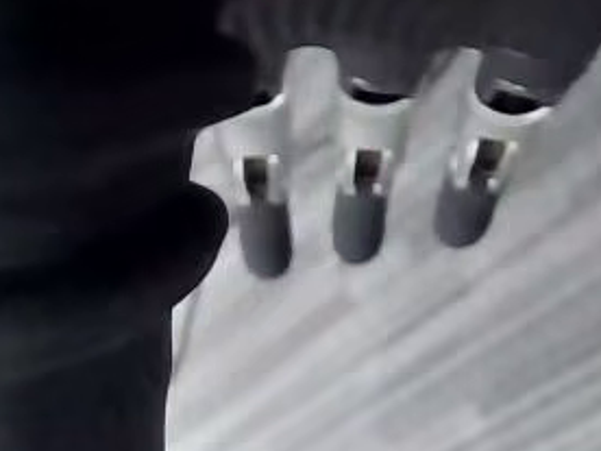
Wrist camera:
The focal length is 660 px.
[request] what depth is point (x=264, y=406) at
Use centimetres. Answer in a sentence.
[reply] In this image, the depth of point (x=264, y=406) is roughly 78.5 centimetres.
[request] Camera-to-point (x=549, y=397) range (centimetres)? Answer in a sentence.
[reply] Point (x=549, y=397) lies at roughly 58.4 centimetres from the camera.
[request] What is the depth value of point (x=454, y=299) (centimetres)? Answer in a sentence.
[reply] From where the picture was taken, point (x=454, y=299) is about 65.8 centimetres away.
[request] Any idea how far point (x=573, y=397) is from point (x=264, y=406) (centimetres)? Answer in a sentence.
[reply] Measured in 3D, the distance from point (x=573, y=397) to point (x=264, y=406) is 37.3 centimetres.
[request] How far back from the lens is point (x=338, y=306) (centimetres)? Answer in a sentence.
[reply] The depth of point (x=338, y=306) is 74.1 centimetres.
[request] What's the distance to point (x=362, y=295) from the camera position (centimetres)? Answer in a sentence.
[reply] Measured from the camera, point (x=362, y=295) is 72.5 centimetres away.
[request] How far back is point (x=573, y=397) relative to point (x=155, y=354), as seen by the camera (centimetres)? Answer in a sentence.
[reply] Seen from the camera, point (x=573, y=397) lies further off than point (x=155, y=354) by about 51.1 centimetres.
